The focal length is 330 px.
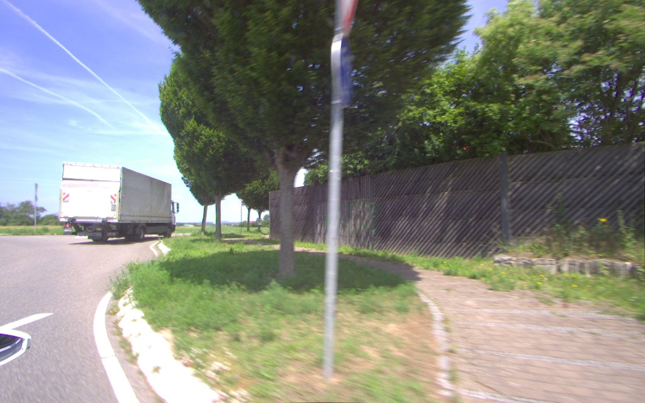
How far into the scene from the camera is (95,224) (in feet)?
50.9

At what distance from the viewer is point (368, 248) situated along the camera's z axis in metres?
13.1

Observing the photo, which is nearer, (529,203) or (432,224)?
(529,203)

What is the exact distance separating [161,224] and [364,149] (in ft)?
62.4

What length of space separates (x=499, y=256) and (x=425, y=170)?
3689mm

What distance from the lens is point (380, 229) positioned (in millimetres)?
12688

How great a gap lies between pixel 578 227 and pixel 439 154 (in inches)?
164

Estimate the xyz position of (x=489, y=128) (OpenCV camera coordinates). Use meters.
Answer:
(4.75, -2.16, 9.39)

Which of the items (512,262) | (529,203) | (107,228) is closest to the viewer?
(512,262)

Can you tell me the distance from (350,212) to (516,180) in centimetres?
668

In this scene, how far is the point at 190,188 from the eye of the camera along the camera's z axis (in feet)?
70.0

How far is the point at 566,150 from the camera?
9.66 metres

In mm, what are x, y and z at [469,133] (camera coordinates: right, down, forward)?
(4395, -2137, 9874)

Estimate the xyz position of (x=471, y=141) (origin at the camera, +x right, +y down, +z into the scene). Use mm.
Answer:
(4361, -1874, 9659)

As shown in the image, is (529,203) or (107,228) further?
(107,228)

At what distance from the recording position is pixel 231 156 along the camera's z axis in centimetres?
1300

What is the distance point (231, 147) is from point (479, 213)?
893 centimetres

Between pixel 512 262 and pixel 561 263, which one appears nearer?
pixel 561 263

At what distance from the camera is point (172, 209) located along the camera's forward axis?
23650mm

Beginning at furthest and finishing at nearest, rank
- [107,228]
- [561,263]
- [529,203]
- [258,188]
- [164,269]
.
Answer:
[258,188] → [107,228] → [529,203] → [561,263] → [164,269]

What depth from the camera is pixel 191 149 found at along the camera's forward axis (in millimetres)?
12895

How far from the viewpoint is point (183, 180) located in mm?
21053

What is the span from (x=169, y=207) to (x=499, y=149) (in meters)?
20.0
